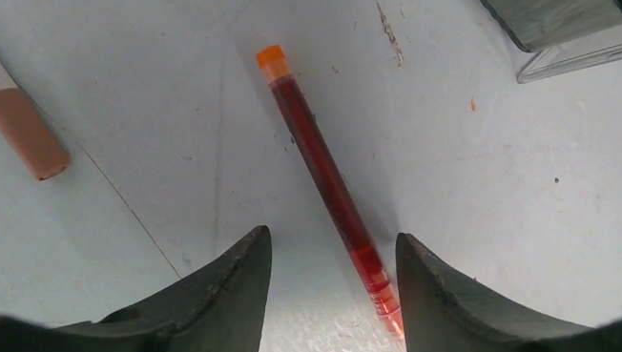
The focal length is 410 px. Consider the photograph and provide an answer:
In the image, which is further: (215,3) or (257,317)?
(215,3)

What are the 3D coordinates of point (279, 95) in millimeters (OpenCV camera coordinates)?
(-10, -27, 142)

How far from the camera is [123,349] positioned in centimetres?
4.7

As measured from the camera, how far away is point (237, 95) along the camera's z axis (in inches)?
5.84

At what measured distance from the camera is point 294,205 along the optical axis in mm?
152

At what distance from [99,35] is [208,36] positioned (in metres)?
0.037

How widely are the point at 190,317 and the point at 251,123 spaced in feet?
0.283

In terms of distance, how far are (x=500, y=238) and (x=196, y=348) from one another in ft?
0.409

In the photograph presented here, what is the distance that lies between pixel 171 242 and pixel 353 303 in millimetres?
73

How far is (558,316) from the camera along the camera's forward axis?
15.6cm

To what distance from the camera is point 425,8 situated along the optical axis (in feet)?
0.472

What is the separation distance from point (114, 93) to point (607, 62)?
0.585ft

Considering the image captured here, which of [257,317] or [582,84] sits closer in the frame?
[257,317]

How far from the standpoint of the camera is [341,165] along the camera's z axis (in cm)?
15.0

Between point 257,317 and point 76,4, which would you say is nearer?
point 257,317

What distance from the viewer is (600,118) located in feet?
0.483

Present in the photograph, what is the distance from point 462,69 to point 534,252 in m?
0.076

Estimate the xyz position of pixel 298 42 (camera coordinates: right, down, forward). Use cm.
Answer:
(-0.4, -4.7, 14.6)

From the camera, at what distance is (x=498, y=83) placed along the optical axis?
14.6 centimetres

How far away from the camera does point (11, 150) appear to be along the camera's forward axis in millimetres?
151

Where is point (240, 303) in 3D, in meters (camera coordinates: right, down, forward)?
(-0.017, 0.031, 0.100)
